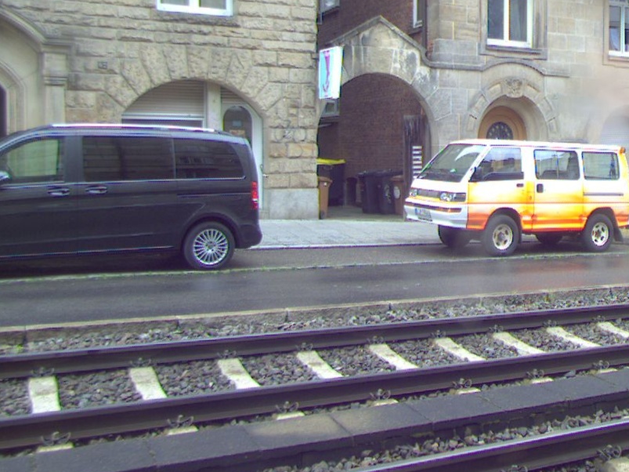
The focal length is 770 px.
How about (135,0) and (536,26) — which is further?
(536,26)

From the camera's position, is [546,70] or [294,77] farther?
[546,70]

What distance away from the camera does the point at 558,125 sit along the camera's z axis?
18719mm

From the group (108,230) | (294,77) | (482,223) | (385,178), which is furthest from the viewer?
(385,178)

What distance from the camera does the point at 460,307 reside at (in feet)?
26.4

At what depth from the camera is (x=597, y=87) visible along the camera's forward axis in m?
19.1

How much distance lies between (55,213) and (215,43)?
6.27m

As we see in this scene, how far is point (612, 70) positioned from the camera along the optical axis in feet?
63.3

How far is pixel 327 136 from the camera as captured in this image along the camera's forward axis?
2391 cm

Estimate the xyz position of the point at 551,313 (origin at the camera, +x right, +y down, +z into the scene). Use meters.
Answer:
(2.44, 0.77, 7.74)

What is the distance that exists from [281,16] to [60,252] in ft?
24.6

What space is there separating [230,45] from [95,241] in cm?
633

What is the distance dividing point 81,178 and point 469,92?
1010cm

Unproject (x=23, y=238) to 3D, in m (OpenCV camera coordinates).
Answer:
(-3.50, 0.01, 10.36)

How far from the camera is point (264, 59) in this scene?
1605 cm

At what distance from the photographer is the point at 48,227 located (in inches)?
411

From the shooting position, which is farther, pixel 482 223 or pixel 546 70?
pixel 546 70

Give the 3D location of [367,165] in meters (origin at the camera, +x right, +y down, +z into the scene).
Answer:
(1.38, -1.72, 19.64)

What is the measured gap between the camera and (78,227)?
10.5 m

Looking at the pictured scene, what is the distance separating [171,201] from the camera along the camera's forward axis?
10.9 meters

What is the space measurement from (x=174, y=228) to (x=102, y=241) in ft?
3.01

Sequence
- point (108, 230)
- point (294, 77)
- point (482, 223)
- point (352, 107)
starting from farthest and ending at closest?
point (352, 107)
point (294, 77)
point (482, 223)
point (108, 230)

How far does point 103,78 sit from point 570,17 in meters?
11.2
